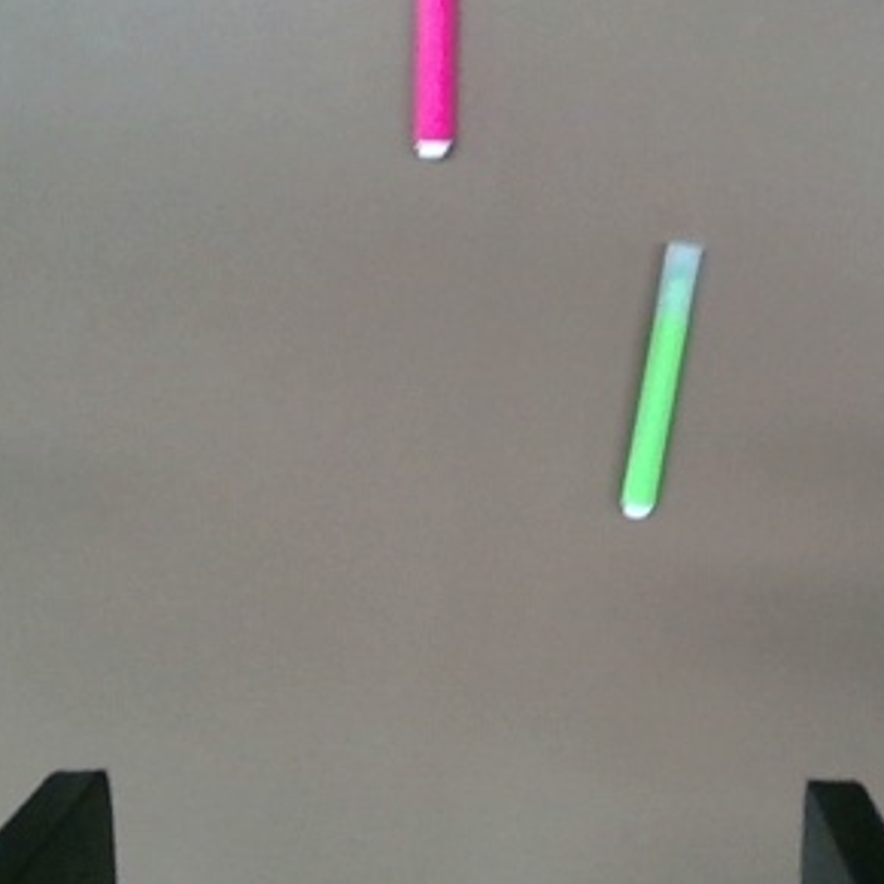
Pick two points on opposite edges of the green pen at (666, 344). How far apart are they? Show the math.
True span ≈ 13.6 cm
Opposite edges: (636, 518), (684, 243)
Span in the image = √((684 − 636)² + (518 − 243)²) = 279 px
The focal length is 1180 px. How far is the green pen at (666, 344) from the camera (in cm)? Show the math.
Depth = focal length × true span ÷ span in the image = 1180 × 13.6 ÷ 279 = 57.5 cm
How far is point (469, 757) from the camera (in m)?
0.613
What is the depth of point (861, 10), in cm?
52.5
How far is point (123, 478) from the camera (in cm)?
58.5
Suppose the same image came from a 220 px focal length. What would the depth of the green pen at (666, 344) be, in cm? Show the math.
Depth = focal length × true span ÷ span in the image = 220 × 13.6 ÷ 279 = 10.7 cm
